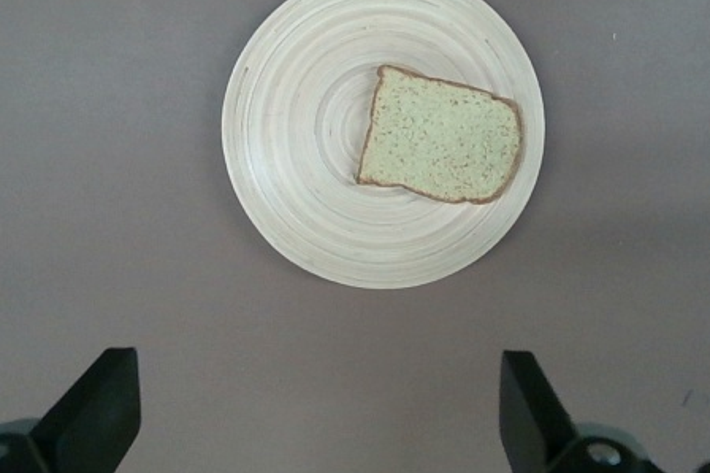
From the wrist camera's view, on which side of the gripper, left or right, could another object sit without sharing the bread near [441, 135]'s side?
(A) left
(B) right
A
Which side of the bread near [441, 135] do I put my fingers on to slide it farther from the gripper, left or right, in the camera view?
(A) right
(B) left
B
